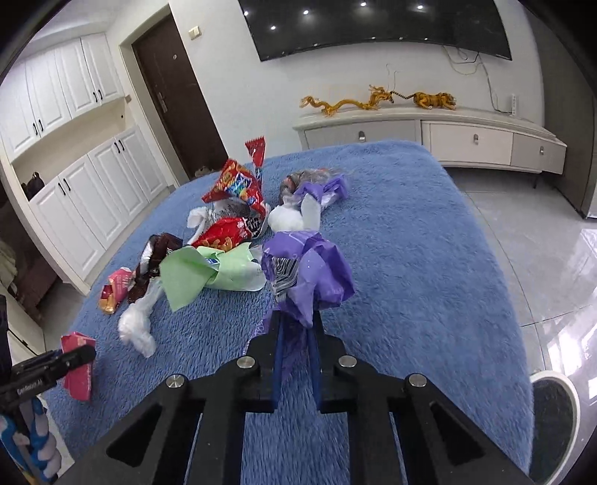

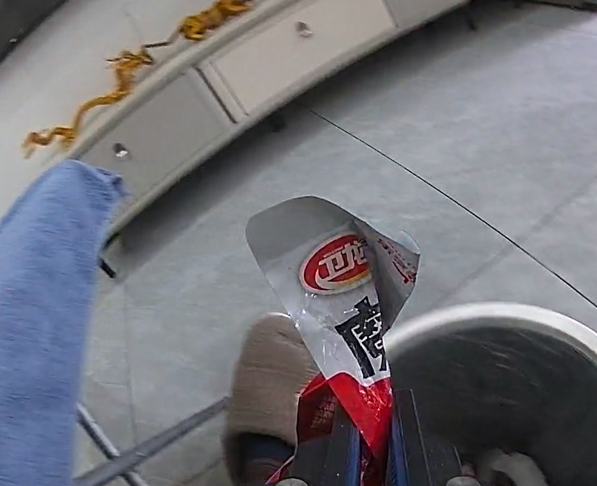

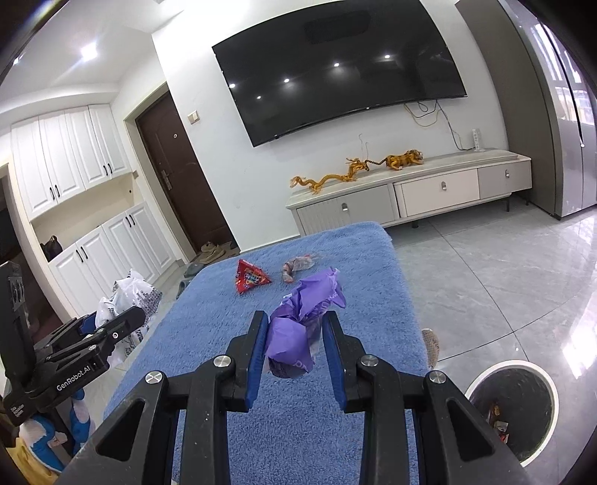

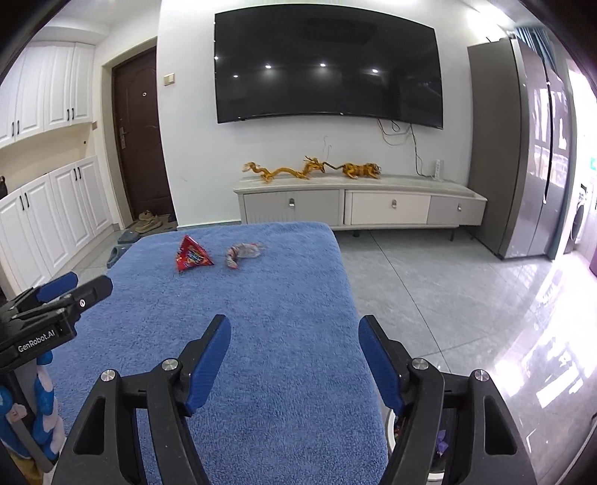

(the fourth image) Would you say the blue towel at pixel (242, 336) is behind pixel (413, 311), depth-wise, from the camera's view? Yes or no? no
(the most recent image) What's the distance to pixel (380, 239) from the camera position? 1.501 meters
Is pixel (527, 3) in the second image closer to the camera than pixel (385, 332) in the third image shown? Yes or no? no
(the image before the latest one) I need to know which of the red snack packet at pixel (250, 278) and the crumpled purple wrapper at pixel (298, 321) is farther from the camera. the red snack packet
